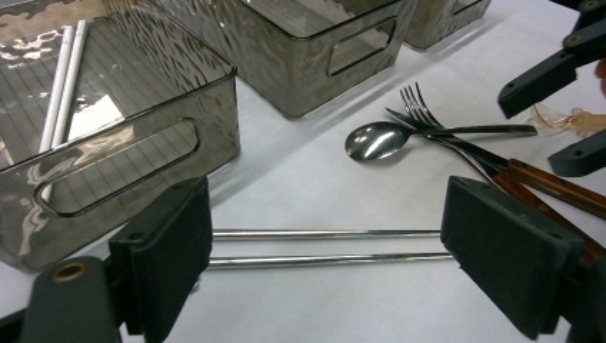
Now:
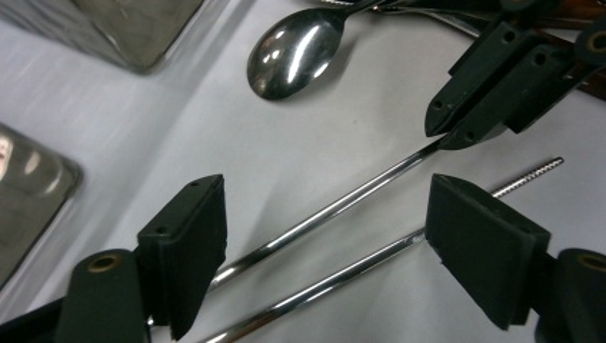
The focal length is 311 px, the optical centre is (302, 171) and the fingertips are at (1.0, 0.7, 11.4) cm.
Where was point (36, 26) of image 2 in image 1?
[247, 77]
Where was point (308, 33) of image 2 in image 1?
[386, 134]
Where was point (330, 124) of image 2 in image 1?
[383, 183]
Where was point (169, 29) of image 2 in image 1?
[311, 103]
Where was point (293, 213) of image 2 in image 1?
[344, 220]
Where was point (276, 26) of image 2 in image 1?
[369, 124]
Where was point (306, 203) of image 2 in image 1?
[355, 217]
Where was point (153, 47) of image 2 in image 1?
[300, 109]
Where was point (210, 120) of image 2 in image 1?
[317, 156]
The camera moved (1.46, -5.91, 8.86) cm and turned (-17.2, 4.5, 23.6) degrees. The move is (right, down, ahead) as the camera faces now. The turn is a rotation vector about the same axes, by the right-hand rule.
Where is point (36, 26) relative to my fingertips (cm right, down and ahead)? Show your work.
Same point in image 1: (247, 77)
Lens distortion: small
Corrected for the turn = (247, 77) rotated by (17.2, -4.5, -23.6) degrees = (153, 3)
Disparity in x = 153 - 36 = 117 px
Pixels from centre = 153 - 302 = -149 px
Depth = (focal length * move right - pixels from centre * move ahead) / disparity = (311 * 1.46 - (-149) * 8.86) / 117 = (454.06 - (-1320.14)) / 117 = 1774.2 / 117 = 15.2 cm
Right of the camera: about -13.2 cm
Down from the camera: about -7.1 cm
Offset = (right, down, depth) - fingertips = (-13.2, -7.1, 15.2) - (1.0, 0.7, 11.4) = (-14.2, -7.8, 3.8) cm
Between the fingers? no
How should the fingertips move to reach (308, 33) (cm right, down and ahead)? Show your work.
Same point in image 1: (386, 134)
Lens distortion: small
Corrected for the turn = (386, 134) rotated by (17.2, -4.5, -23.6) degrees = (324, 7)
Disparity in y = 7 - 33 = -26 px
Pixels from centre = 7 - 171 = -164 px
Depth = (focal length * move down - pixels from centre * move ahead) / disparity = (311 * (-5.91) - (-164) * 8.86) / (-26) = (-1838.01 - (-1453.04)) / (-26) = -384.97 / (-26) = 14.8 cm
Right of the camera = (x - centre x) * depth / focal length = (308 - 302) * 14.8 / 311 = 0.3 cm
Down from the camera = (y - centre y) * depth / focal length = (33 - 171) * 14.8 / 311 = -6.6 cm
Offset = (right, down, depth) - fingertips = (0.3, -6.6, 14.8) - (1.0, 0.7, 11.4) = (-0.7, -7.3, 3.4) cm
Between the fingers? no
